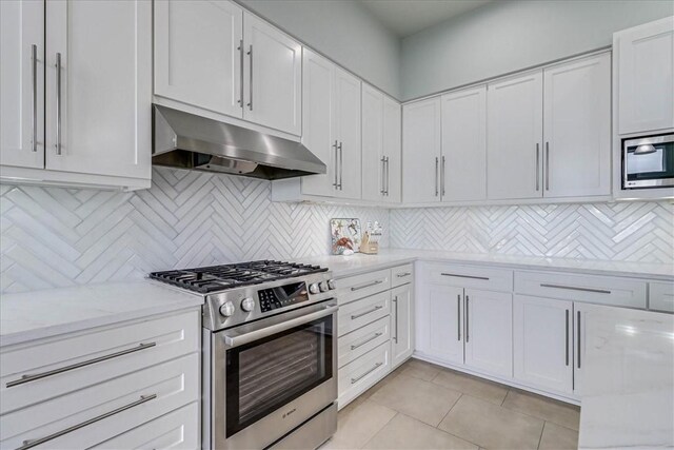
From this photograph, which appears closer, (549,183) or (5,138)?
(5,138)

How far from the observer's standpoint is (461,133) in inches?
120

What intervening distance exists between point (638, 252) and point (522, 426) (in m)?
1.58

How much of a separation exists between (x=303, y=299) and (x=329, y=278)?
24 centimetres

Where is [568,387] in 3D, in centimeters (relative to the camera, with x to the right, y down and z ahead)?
(161, 113, 231)

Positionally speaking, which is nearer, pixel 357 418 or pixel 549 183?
pixel 357 418

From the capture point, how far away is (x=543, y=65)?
265 centimetres

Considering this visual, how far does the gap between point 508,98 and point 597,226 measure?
126cm

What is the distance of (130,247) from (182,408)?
0.88 m

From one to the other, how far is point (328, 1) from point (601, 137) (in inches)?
89.2

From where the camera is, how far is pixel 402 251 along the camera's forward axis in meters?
3.42

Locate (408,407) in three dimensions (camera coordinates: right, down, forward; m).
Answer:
(0.49, 1.26, 2.29)

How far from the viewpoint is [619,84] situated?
7.48 ft

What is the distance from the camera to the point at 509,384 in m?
2.57

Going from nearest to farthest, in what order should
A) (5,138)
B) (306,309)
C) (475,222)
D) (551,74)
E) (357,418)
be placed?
(5,138)
(306,309)
(357,418)
(551,74)
(475,222)

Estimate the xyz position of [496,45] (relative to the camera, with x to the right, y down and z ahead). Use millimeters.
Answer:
(1375, -1542, 2854)

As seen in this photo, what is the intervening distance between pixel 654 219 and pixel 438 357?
6.37 feet

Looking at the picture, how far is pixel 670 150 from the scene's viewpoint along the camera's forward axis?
82.9 inches

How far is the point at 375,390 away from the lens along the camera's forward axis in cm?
251

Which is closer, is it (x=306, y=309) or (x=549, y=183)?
(x=306, y=309)

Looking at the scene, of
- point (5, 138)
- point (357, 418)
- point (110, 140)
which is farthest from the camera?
point (357, 418)

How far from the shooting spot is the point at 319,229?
2920 millimetres

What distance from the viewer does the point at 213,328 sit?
137cm
